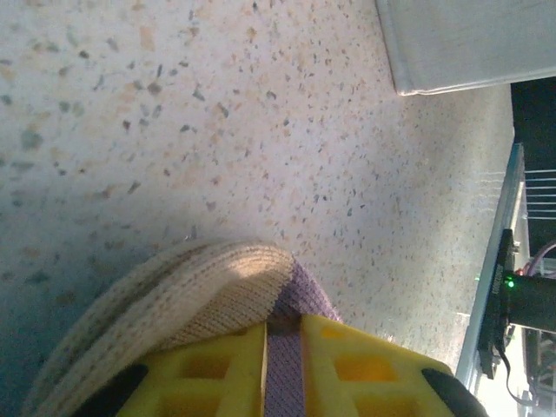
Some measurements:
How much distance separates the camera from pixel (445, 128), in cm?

25.6

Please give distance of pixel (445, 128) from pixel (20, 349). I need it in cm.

27.6

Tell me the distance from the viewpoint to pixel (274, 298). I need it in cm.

9.1

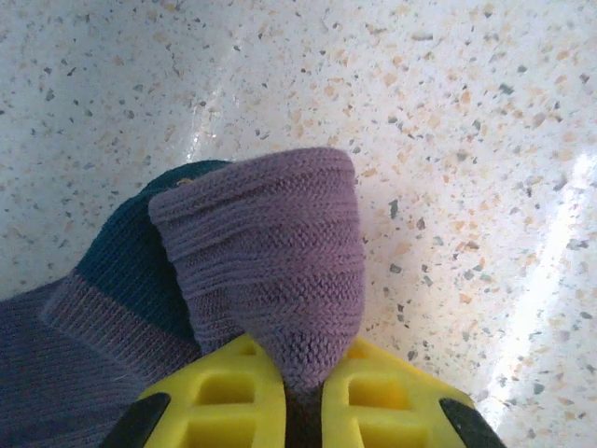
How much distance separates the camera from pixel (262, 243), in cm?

7.4

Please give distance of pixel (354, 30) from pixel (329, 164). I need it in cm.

6.8

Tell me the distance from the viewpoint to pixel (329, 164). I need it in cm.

7.3

